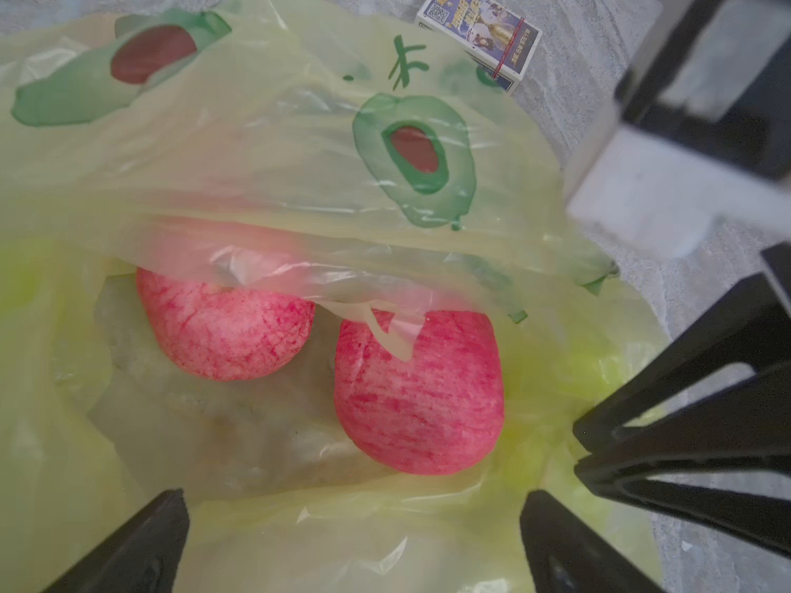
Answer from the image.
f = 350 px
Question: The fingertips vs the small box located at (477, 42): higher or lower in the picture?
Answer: The fingertips are lower in the picture.

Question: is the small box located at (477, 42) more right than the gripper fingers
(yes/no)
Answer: Yes.

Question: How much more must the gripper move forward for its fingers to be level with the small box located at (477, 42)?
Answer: Around 25.4 cm to go.

